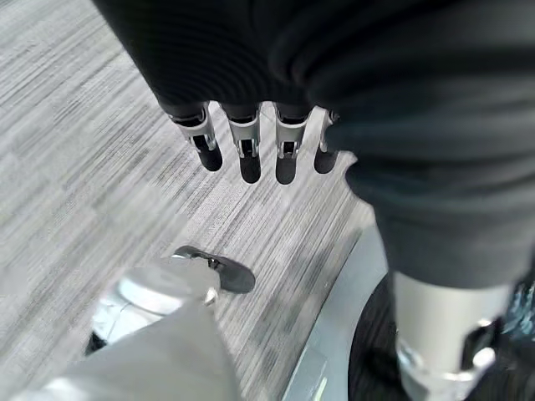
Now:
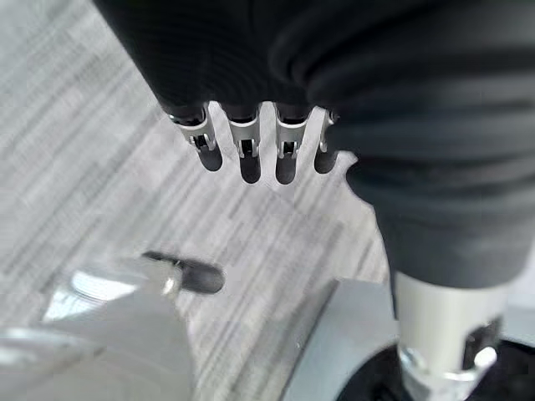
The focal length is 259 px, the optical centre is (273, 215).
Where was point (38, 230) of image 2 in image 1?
[105, 154]
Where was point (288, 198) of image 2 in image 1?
hidden
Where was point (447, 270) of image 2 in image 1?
on the gripper
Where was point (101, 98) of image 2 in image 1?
hidden
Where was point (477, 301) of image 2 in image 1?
on the gripper
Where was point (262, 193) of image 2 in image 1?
hidden
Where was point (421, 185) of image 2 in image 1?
on the gripper
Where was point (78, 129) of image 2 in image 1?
hidden
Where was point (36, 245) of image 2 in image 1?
[102, 166]
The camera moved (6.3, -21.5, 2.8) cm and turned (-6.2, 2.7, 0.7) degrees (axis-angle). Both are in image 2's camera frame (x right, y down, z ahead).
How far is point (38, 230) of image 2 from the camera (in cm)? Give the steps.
In image 1: (105, 154)
Lens distortion: small
With the camera's turn undone = (105, 154) rotated by (6.2, -2.7, -0.7) degrees = (80, 123)
Parallax in y = 123 − 230 = -107 px
Pixels from centre = 123 − 215 = -92 px
Depth = (focal length × move down − pixels from centre × move ahead) / parallax = (259 × (-21.5) − (-92) × 2.8) / (-107) = (-5568.5 − (-257.6)) / (-107) = -5310.9 / (-107) = 49.6 cm
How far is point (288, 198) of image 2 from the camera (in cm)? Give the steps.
In image 1: hidden, so can't triangulate
Depth by eye ≈ 64.7 cm
